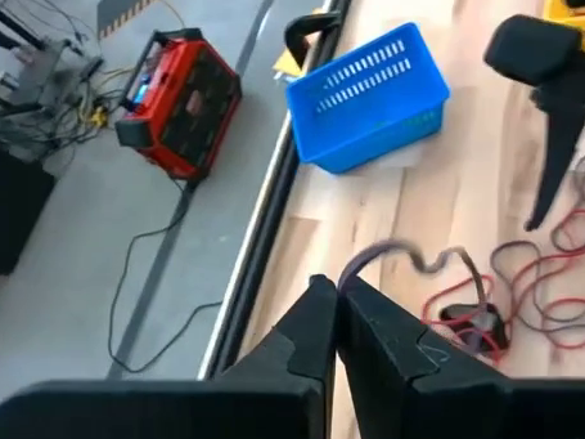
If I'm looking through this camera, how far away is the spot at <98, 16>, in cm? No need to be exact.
About 300 centimetres.

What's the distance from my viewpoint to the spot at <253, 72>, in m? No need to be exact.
1.92 metres from the camera.

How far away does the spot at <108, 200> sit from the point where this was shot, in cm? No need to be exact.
207 centimetres or so.

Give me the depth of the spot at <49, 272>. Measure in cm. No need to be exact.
Around 207 centimetres.

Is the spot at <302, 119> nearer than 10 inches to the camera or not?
No.

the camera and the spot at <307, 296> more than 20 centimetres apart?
No.

